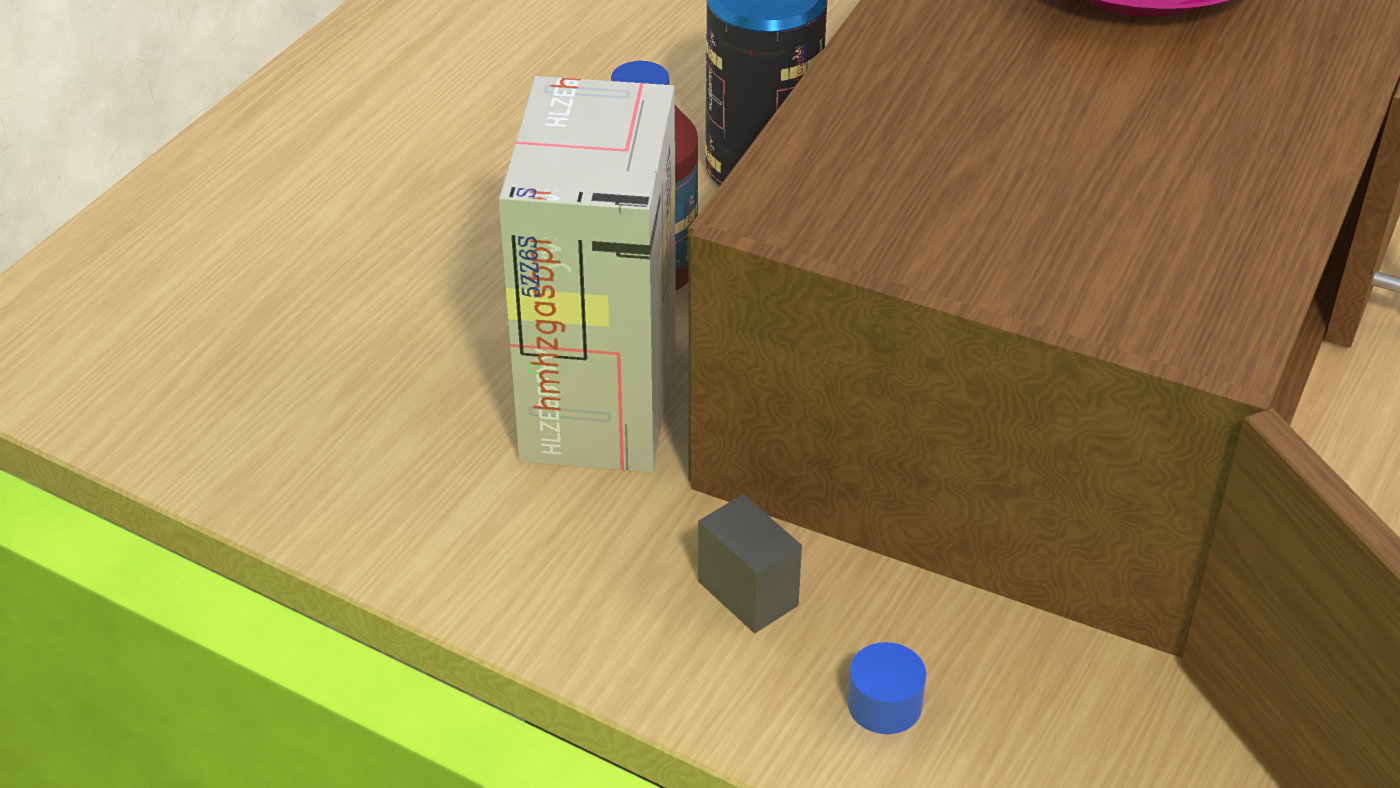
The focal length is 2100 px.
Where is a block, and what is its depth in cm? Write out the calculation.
Location: (749, 563)
Edge pixels: (702, 519), (796, 606)
Size in pixels = sqrt((796 - 702)^2 + (606 - 519)^2) = 128 px
Real size: about 6.1 cm
Distance from the camera = focal length * real size / size in pixels = 2100 * 6.1 / 128 = 100.1 cm
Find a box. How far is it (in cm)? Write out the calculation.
Location: (591, 271)
Edge pixels: (586, 79), (588, 466)
Size in pixels = sqrt((588 - 586)^2 + (466 - 79)^2) = 387 px
Real size: about 19.2 cm
Distance from the camera = focal length * real size / size in pixels = 2100 * 19.2 / 387 = 104.2 cm
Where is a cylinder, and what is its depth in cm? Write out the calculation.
Location: (886, 688)
Edge pixels: (883, 733), (890, 642)
Size in pixels = sqrt((890 - 883)^2 + (733 - 642)^2) = 91 px
Real size: about 4.1 cm
Distance from the camera = focal length * real size / size in pixels = 2100 * 4.1 / 91 = 94.6 cm
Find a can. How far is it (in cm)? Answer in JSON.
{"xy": [753, 69], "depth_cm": 114.3}
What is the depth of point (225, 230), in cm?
118.7
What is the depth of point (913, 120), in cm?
99.4
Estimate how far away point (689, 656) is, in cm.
96.5
